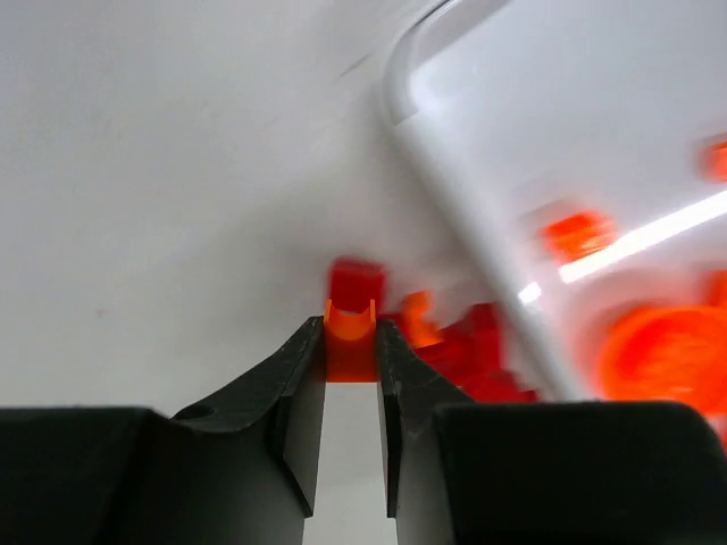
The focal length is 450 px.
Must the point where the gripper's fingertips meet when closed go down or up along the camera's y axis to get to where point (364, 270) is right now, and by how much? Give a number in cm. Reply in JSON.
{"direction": "up", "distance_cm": 1.9}

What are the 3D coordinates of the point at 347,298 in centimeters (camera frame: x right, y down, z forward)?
(-0.7, 0.7, 16.3)

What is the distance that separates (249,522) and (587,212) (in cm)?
13.8

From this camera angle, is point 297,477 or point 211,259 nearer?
point 297,477

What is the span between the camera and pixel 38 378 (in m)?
0.213

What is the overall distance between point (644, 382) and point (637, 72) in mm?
100

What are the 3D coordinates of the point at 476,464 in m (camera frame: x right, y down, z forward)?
(0.009, 0.015, 0.035)

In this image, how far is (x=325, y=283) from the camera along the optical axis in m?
0.177

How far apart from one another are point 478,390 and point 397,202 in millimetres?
78

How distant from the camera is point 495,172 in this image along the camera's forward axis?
5.89 inches

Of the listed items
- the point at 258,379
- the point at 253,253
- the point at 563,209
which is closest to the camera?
the point at 258,379

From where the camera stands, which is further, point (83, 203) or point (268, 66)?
point (83, 203)

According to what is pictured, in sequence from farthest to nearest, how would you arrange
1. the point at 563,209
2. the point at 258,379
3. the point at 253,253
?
the point at 253,253 > the point at 563,209 > the point at 258,379

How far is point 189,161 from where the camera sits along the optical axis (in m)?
0.167

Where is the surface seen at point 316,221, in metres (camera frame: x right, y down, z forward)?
(-0.019, -0.022, 0.169)

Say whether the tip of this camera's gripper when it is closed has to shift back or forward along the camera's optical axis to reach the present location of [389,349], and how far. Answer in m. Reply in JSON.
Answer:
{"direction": "back", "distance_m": 0.038}

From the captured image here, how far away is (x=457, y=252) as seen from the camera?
16.6 cm

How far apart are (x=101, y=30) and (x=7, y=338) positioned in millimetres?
148

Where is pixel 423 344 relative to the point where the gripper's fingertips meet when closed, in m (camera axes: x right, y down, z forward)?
(0.027, 0.008, 0.017)

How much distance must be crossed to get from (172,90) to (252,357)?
0.360 feet

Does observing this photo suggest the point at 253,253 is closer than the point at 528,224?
No

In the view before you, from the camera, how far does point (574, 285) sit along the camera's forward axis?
0.160 metres

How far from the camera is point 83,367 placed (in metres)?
0.207

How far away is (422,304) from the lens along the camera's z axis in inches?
6.68

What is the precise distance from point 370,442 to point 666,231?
0.474 feet

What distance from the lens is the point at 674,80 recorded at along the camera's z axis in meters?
0.133

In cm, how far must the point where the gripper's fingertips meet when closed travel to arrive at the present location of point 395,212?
4.6
